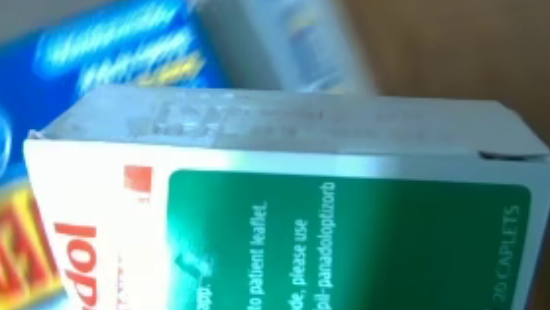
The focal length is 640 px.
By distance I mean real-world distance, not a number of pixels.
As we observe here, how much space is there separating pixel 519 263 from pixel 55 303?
157 mm

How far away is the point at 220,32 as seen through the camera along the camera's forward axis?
24.0 cm

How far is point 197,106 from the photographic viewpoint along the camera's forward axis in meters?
0.069

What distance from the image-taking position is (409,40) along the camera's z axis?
0.846 feet

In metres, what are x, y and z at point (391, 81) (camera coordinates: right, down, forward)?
(0.047, -0.029, 0.255)

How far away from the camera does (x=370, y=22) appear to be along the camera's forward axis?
0.254 m

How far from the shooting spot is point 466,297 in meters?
0.061

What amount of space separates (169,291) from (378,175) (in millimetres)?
22

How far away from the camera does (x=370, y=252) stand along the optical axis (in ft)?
0.195

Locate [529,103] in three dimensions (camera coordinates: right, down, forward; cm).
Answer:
(10.9, -2.2, 26.9)

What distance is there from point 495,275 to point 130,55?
0.516ft

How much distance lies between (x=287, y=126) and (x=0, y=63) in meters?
0.151

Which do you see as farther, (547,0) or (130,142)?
(547,0)

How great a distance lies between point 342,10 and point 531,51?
0.086 meters

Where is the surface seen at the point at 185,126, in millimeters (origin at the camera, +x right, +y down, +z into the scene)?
(-9, -3, 63)

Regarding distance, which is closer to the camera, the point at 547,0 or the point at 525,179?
the point at 525,179

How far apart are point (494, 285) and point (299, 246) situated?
0.77 inches

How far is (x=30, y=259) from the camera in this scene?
7.33 inches

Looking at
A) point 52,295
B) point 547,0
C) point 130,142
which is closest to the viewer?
point 130,142

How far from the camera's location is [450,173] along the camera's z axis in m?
0.058

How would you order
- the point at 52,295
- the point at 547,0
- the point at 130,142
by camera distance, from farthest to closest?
1. the point at 547,0
2. the point at 52,295
3. the point at 130,142

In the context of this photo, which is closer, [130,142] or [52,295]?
[130,142]

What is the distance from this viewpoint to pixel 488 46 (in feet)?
0.871
